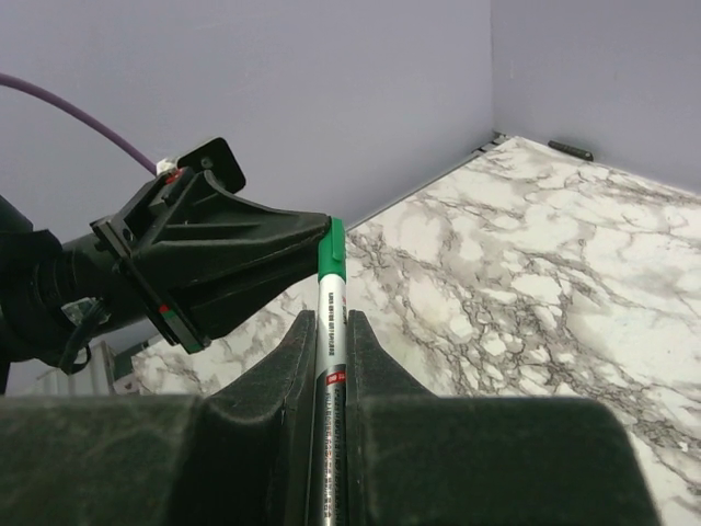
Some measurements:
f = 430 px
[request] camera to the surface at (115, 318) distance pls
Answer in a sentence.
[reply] It's about 9 in away.
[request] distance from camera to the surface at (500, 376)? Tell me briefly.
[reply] Approximately 17 in.
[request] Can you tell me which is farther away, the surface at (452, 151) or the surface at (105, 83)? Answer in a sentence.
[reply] I'd go with the surface at (452, 151).
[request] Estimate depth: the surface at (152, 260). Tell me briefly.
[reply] Depth: 7 in.
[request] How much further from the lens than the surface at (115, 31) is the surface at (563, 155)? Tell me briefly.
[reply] Around 9 in deeper.
